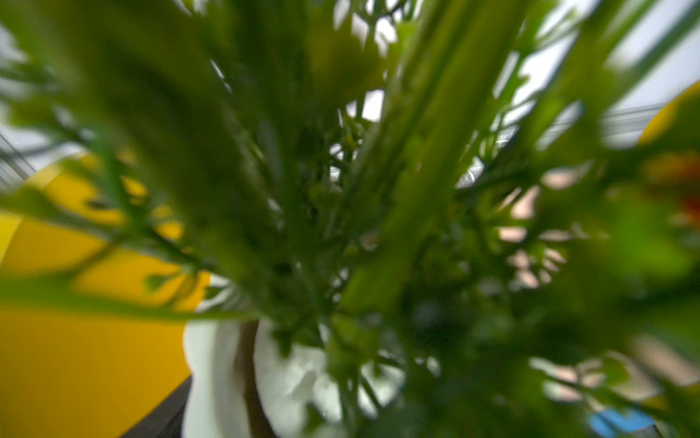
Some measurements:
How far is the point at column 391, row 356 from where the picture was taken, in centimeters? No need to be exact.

7cm

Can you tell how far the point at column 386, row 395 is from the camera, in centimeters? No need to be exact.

8cm

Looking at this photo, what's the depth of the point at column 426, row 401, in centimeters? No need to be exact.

6cm

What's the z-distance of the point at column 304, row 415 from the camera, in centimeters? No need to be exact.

6cm

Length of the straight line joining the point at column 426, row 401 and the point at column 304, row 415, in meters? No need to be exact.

0.03m

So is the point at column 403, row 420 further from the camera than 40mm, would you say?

yes

